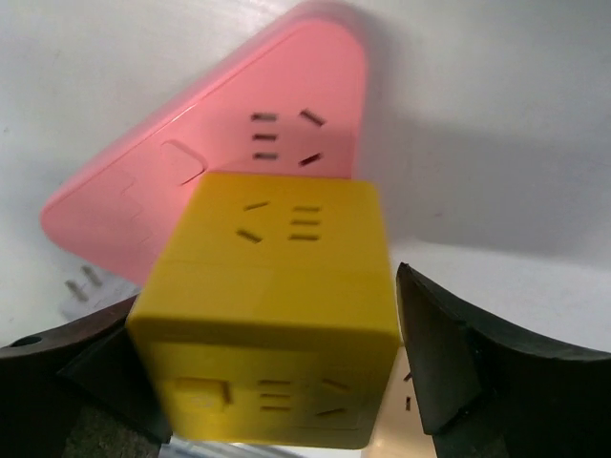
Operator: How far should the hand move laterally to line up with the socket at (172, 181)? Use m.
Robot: left by 0.041
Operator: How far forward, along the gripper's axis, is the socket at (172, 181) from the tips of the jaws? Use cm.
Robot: 0.9
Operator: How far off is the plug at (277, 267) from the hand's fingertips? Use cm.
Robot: 6.0
